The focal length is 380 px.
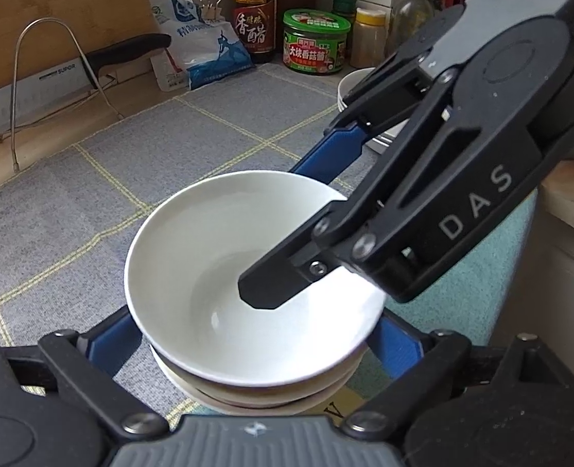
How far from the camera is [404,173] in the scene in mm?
100

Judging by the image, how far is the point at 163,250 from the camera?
0.165 m

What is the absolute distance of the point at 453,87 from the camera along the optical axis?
0.103 metres

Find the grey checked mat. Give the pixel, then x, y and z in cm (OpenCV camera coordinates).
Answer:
(44, 234), at (-20.7, 0.2, 28.1)

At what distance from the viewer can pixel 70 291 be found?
0.807 ft

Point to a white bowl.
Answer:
[239, 265]

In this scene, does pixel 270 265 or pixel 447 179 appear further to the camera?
pixel 270 265

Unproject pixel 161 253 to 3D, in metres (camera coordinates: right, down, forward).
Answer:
(-0.055, 0.009, 0.163)

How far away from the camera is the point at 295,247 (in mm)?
120

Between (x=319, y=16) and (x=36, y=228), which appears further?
(x=319, y=16)

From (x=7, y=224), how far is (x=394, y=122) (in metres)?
0.332

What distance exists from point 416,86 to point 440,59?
2.9 centimetres

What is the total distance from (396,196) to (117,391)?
0.075 m

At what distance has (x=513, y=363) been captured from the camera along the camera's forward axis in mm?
78

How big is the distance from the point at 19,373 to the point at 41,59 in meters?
0.396

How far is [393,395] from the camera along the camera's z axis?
0.070 metres

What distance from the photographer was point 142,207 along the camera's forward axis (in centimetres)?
31.3

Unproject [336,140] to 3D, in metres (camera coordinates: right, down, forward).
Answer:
(0.024, -0.044, 0.179)

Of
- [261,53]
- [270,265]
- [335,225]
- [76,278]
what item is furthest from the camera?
[261,53]
